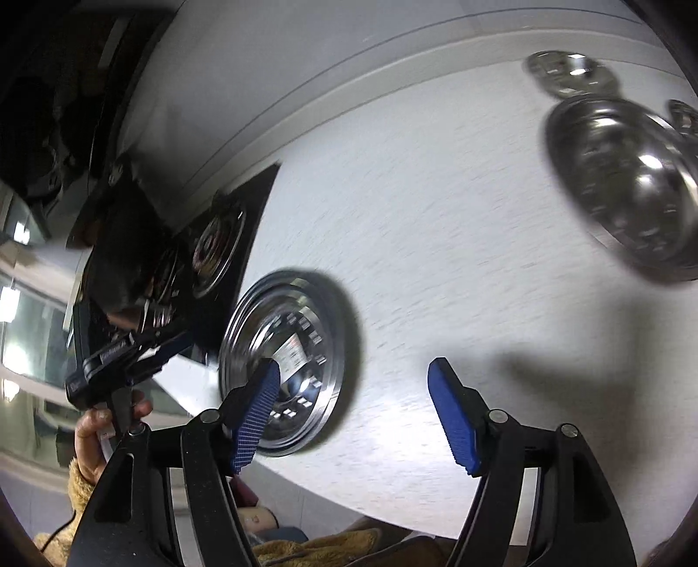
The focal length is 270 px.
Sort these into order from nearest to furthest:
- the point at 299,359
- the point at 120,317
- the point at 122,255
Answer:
the point at 299,359
the point at 122,255
the point at 120,317

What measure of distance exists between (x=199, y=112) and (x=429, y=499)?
2.315ft

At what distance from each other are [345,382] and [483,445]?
15.7 cm

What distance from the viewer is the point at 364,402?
0.197 metres

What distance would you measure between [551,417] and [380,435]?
0.403ft

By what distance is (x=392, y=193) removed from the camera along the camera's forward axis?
0.255 metres

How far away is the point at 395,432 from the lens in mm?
174

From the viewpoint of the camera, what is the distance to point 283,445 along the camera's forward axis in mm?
210

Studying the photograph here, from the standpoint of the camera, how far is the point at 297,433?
209mm

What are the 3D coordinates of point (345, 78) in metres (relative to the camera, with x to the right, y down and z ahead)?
(-0.006, -0.354, 0.339)

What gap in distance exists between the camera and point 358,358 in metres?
0.215

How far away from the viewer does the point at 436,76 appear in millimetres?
284

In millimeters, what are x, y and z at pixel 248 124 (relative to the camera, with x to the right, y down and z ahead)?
(-212, -353, 455)

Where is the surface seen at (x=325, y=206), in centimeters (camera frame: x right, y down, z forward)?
(-2.9, -10.4, 31.3)

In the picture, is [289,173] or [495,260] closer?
[495,260]

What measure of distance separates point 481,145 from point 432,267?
139 mm

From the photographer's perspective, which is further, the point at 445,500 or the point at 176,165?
the point at 176,165

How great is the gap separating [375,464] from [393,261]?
16.8 centimetres

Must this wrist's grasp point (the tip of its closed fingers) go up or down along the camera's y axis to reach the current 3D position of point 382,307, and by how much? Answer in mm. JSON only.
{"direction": "up", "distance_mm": 24}

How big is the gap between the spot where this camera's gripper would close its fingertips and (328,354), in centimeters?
9.9

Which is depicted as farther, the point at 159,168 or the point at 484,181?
the point at 159,168

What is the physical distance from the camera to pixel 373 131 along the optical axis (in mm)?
315

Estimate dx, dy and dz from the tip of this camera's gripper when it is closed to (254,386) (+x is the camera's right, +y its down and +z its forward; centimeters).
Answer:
(-3.8, 0.0, -3.4)

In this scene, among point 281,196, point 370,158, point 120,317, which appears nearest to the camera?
point 370,158

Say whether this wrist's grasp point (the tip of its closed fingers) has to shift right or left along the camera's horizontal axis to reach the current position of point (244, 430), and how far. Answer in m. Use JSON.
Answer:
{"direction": "left", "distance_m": 0.036}

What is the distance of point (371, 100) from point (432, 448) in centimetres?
46.5

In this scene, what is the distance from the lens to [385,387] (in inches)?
7.55
